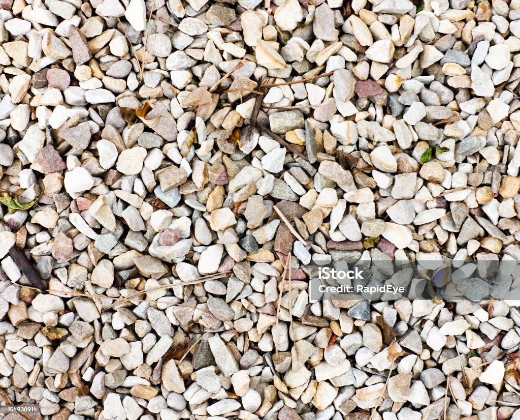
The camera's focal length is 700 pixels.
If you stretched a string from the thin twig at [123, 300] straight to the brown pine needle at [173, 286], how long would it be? Roughly 0.044m in a straight line.
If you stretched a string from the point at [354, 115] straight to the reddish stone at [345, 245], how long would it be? Roughly 0.110m in a straight line.
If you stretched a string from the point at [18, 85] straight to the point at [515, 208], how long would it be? Roughly 0.431m in a straight line.
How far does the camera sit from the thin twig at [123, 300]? 0.587m.
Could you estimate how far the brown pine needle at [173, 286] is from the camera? It's roughly 0.585m from the lens.
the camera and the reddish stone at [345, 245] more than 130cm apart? no
